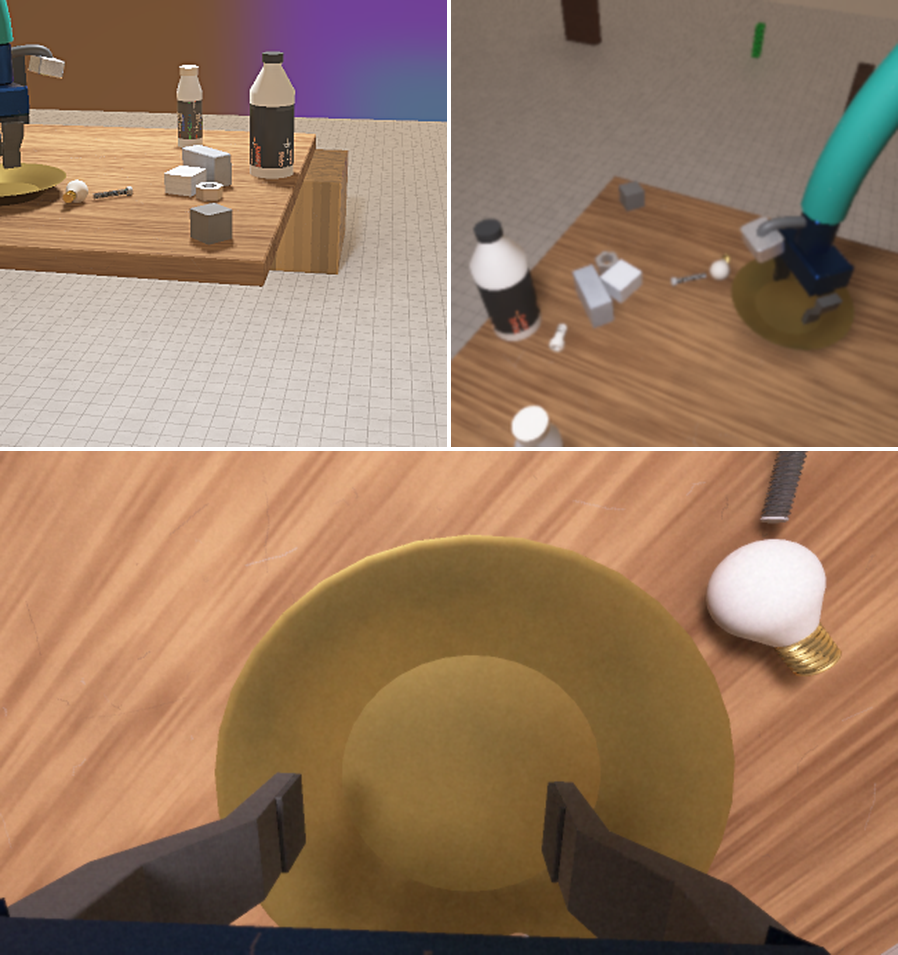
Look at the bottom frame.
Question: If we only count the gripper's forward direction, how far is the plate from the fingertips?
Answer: 1.5 inches

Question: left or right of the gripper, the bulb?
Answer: right

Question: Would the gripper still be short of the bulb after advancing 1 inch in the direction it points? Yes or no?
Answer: no

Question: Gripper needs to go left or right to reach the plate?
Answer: right

